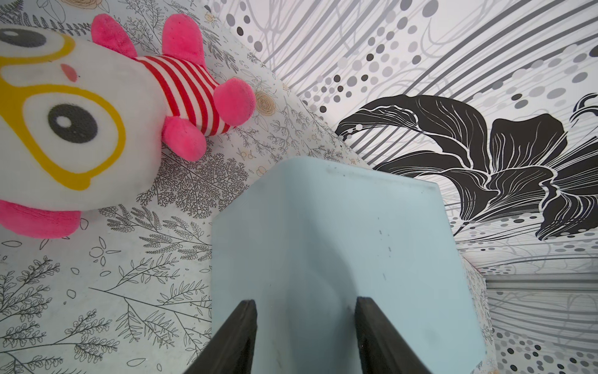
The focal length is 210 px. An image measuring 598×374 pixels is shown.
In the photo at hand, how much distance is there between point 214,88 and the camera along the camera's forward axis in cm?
21.4

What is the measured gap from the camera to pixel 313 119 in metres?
0.376

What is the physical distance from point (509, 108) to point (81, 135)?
47.3 centimetres

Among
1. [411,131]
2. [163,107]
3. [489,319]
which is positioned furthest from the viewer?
[489,319]

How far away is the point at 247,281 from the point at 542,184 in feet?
1.727

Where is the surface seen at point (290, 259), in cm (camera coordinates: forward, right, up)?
(9.9, -0.6, -3.1)

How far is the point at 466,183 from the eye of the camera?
0.420 metres

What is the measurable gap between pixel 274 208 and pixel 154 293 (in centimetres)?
15.4

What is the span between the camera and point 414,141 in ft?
1.249

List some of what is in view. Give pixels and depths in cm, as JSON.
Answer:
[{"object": "blue wall", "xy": [340, 227], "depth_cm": 10.7}]

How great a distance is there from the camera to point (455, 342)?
14.0 cm

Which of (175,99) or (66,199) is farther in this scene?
(175,99)

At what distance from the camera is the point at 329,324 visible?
89 millimetres

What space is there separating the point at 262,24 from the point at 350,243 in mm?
329

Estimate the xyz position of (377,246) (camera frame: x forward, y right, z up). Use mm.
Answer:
(120, 42, -31)

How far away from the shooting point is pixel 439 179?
42.7 cm

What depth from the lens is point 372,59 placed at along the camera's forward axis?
0.990 ft

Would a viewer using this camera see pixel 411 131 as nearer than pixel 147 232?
No
